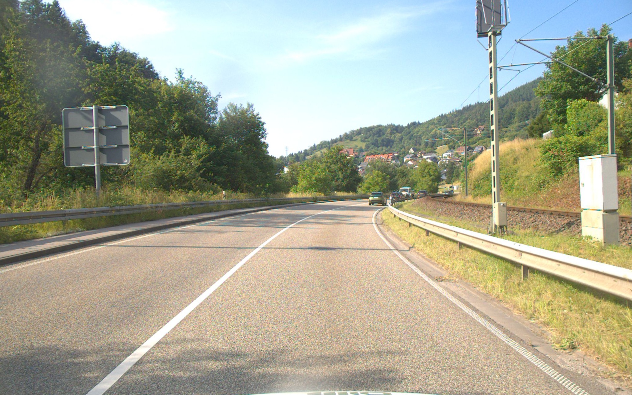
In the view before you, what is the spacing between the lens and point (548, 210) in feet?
62.6

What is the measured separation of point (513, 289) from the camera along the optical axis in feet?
25.8

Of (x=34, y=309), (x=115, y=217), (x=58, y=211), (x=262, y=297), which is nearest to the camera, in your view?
(x=34, y=309)

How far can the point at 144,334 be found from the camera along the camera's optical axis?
565 cm

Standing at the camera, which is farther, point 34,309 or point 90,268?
point 90,268

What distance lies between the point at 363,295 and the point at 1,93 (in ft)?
90.0

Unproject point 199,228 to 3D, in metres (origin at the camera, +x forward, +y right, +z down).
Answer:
(20.80, -4.75, 1.27)

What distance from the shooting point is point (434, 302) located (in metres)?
7.82

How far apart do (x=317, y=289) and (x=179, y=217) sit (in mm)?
18478

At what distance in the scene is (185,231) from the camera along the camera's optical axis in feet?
63.5

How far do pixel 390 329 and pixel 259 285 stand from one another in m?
3.24

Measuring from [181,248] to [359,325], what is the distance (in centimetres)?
880

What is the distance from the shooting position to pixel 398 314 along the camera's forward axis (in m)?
6.89

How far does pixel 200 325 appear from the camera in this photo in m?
6.18

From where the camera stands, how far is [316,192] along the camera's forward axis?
73.6 m

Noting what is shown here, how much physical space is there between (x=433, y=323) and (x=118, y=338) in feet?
11.8

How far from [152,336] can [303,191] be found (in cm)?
6844

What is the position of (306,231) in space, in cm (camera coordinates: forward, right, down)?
(2063, -56, 139)

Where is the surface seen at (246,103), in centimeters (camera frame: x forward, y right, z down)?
(5096, -715, -826)

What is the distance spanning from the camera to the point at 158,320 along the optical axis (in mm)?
6332

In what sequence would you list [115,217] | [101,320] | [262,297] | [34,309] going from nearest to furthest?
1. [101,320]
2. [34,309]
3. [262,297]
4. [115,217]

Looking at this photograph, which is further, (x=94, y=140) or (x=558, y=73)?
(x=558, y=73)

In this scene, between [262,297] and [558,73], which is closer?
[262,297]
